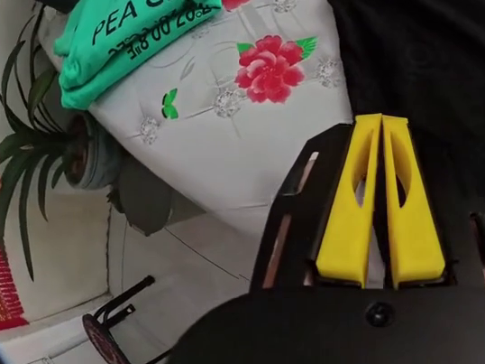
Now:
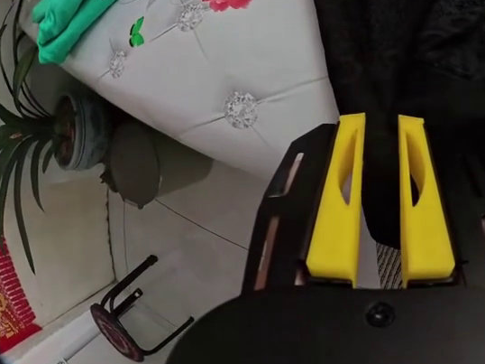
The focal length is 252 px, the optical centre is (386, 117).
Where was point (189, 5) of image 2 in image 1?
[225, 89]
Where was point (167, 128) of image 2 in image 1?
[201, 203]
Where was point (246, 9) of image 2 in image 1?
[284, 105]
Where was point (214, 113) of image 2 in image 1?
[251, 202]
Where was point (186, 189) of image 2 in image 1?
[192, 218]
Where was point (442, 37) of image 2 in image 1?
[467, 147]
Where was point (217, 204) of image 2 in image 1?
[223, 237]
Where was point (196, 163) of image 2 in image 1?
hidden
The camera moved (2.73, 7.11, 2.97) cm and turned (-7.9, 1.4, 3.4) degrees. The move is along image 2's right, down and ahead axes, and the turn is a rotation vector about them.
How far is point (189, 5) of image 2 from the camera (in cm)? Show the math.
In image 1: (225, 89)
Lens distortion: too large to triangulate
Depth by eye ≈ 22.2 cm
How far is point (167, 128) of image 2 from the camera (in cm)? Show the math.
In image 1: (201, 203)
Lens distortion: too large to triangulate
Depth by eye ≈ 22.9 cm
